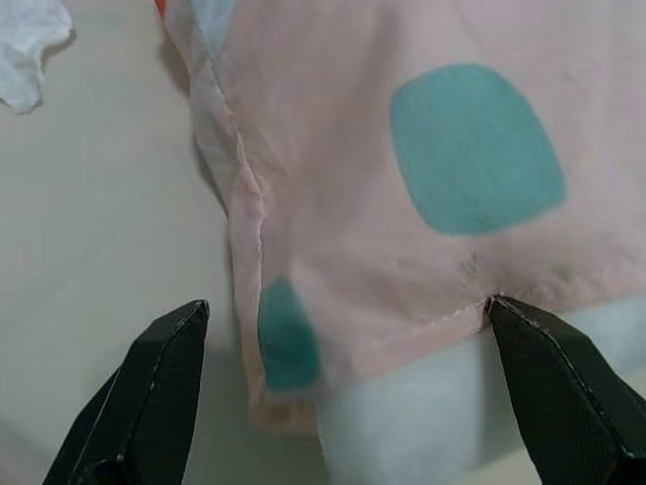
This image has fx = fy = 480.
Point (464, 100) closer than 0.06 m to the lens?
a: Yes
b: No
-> b
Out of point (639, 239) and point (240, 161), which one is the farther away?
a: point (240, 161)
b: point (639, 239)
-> a
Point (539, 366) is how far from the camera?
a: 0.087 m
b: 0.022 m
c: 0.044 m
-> a
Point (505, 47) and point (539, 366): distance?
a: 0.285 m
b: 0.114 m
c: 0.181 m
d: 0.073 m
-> d
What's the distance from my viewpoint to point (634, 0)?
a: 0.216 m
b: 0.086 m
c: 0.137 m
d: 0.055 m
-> c
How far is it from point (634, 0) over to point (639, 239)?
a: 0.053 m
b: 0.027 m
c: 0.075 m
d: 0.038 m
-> c
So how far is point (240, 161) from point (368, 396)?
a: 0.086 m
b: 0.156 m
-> a
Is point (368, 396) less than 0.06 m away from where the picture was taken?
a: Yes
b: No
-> b
